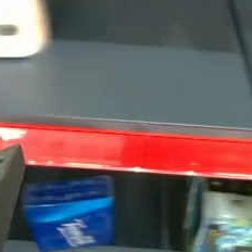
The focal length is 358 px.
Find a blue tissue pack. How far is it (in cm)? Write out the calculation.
Pixel: (69, 215)
Endpoints: (27, 219), (112, 209)
Span in pixels = sqrt((112 - 27)**2 + (219 - 209)**2) = 86 px
Real span ~ 14.7 cm
Distance from the camera = focal length * real span / span in pixels = 358 * 14.7 / 86 = 61.2 cm
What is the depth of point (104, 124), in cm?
34.1
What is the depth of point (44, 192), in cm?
61.3
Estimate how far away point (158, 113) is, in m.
0.35
